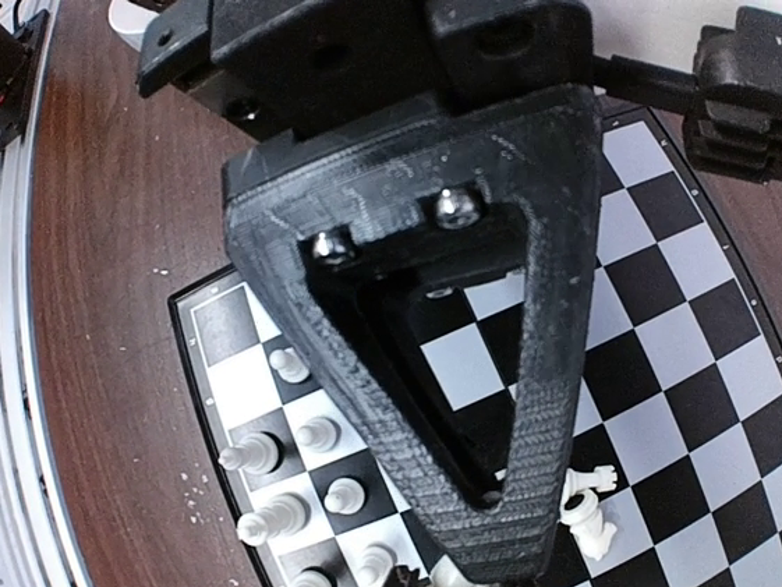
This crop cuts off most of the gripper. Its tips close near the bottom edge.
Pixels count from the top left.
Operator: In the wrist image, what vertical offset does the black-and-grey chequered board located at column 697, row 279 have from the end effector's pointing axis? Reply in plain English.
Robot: Go 3 centimetres up.
